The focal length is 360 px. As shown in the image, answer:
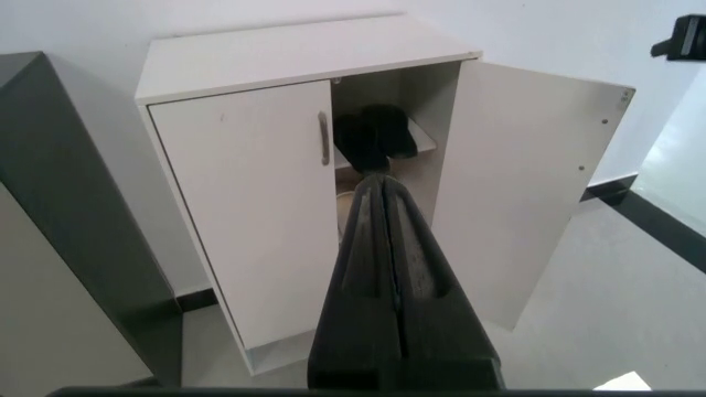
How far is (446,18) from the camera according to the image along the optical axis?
824 mm

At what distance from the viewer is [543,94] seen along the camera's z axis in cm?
54.7

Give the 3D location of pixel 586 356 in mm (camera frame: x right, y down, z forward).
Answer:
(653, 426, 1029)

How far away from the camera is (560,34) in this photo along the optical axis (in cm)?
95.8

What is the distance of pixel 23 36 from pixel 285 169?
476mm

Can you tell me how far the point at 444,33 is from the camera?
2.104ft

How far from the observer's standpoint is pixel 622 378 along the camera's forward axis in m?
0.999

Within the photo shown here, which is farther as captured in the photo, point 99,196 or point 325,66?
point 99,196

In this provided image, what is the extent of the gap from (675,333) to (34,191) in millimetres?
1552

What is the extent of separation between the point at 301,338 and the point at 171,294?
0.372 m

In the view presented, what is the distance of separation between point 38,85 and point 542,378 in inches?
49.34

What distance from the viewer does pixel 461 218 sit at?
77.0cm

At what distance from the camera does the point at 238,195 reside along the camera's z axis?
0.588m

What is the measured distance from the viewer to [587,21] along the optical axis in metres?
0.960

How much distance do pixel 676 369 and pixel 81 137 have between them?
60.68 inches

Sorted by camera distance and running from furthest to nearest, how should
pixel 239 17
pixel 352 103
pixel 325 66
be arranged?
pixel 352 103 → pixel 239 17 → pixel 325 66

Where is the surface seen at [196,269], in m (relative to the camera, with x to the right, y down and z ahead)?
(-0.425, 0.182, 1.021)

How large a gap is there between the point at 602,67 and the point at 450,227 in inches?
29.45

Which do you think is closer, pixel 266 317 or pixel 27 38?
pixel 27 38

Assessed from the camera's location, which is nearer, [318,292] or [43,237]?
[43,237]

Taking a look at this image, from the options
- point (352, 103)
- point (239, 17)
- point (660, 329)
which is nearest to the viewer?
point (239, 17)

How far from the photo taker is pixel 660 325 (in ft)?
3.609

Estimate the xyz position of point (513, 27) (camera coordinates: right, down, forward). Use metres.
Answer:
(0.392, -0.428, 0.896)
